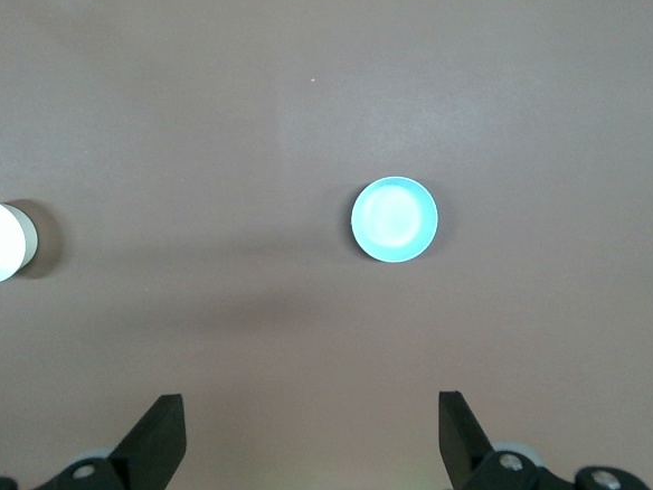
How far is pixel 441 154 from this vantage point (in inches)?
24.53

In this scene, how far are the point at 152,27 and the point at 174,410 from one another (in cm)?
61.5

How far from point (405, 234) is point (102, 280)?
46.6cm

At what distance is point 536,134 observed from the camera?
0.61m

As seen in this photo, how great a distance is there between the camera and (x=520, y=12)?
1.923 ft

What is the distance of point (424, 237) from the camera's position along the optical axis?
0.61 m

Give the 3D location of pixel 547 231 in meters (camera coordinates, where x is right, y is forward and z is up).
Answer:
(0.332, 0.637, 0.021)

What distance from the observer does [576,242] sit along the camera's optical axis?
639 millimetres

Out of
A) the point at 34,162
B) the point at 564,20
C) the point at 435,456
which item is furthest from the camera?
the point at 435,456

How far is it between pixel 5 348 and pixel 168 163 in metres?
0.40

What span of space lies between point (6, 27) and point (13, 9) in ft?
0.09

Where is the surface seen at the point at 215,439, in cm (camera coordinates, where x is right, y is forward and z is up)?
(-18.2, 71.3, -31.8)

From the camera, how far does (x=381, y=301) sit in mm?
664

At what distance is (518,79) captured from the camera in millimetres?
601

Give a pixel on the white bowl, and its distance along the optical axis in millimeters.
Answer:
[0, 241], 632 millimeters

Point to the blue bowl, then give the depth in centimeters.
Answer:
[394, 219], 62.4 centimeters

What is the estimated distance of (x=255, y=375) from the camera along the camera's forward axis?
2.267ft

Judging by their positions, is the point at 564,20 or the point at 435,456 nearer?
the point at 564,20

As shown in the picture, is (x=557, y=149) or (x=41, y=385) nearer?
(x=557, y=149)
